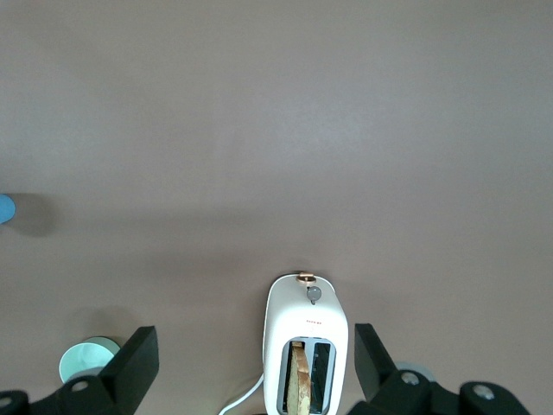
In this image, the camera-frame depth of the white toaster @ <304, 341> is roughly 0.545 m.
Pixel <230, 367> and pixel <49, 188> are 0.522 m apart.
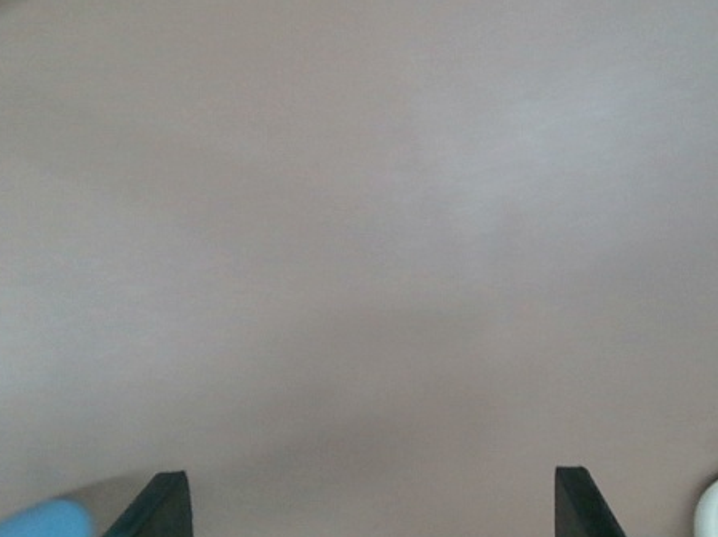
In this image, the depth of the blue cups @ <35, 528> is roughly 0.521 m.
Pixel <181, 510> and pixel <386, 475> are 0.418 m apart.
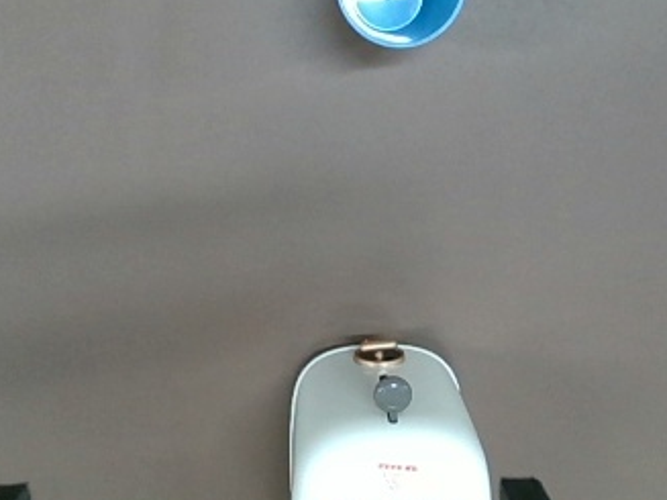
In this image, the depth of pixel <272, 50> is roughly 0.604 m.
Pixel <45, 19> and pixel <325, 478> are 0.398 m apart.
